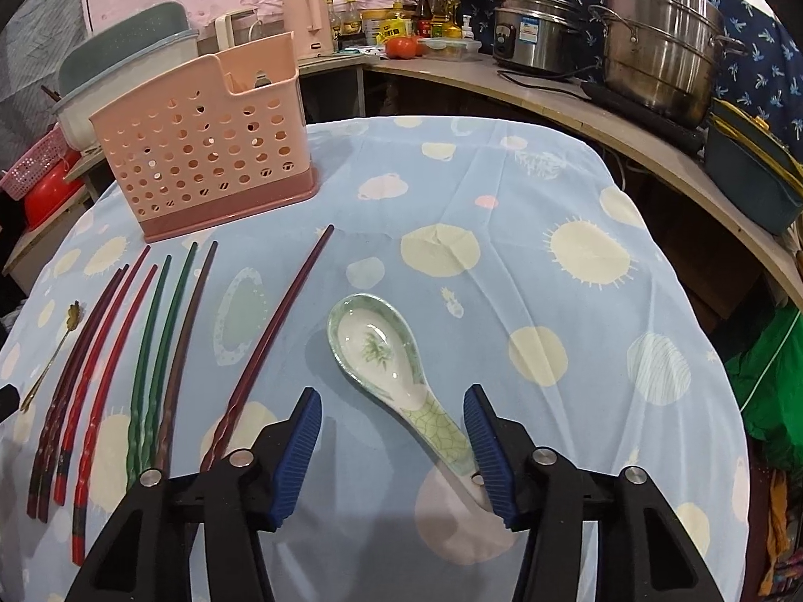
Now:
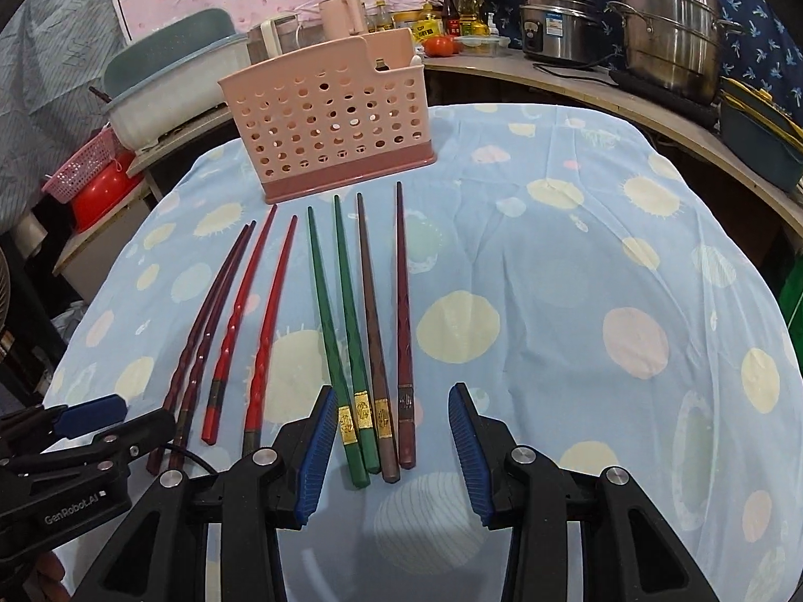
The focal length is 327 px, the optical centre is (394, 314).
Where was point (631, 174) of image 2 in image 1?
[569, 217]
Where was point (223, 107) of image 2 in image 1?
hidden
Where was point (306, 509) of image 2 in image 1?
on the gripper
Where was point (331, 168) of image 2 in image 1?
[199, 206]
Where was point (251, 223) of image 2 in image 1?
[124, 267]
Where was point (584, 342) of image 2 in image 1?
[383, 503]
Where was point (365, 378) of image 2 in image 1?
hidden
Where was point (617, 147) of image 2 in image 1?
[560, 177]
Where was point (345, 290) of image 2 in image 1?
[156, 377]
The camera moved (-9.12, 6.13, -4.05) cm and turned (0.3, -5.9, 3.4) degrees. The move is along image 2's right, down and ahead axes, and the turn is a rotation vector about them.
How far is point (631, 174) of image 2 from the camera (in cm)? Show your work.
In image 1: (569, 217)
Lens distortion: too large to triangulate
Depth ~ 24.6 cm
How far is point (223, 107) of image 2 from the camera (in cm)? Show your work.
In image 1: hidden, so can't triangulate
Depth ~ 62.4 cm
